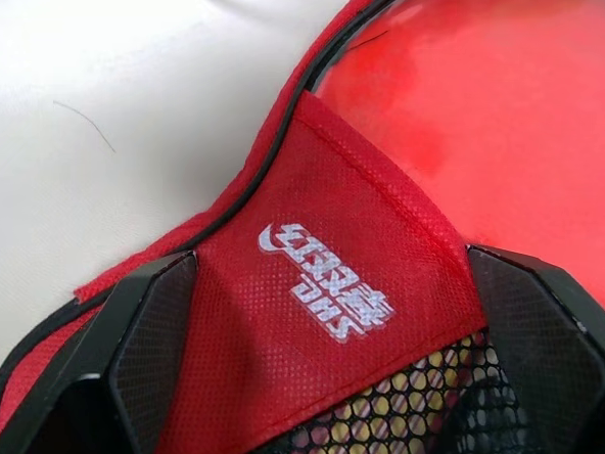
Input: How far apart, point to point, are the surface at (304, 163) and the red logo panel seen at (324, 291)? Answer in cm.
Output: 3.9 cm
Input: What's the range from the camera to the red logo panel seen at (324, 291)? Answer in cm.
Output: 9.6 cm
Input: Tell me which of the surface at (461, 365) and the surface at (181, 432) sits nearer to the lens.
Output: the surface at (181, 432)
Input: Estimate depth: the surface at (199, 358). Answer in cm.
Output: 8.9 cm
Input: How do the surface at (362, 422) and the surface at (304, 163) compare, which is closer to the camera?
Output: the surface at (362, 422)
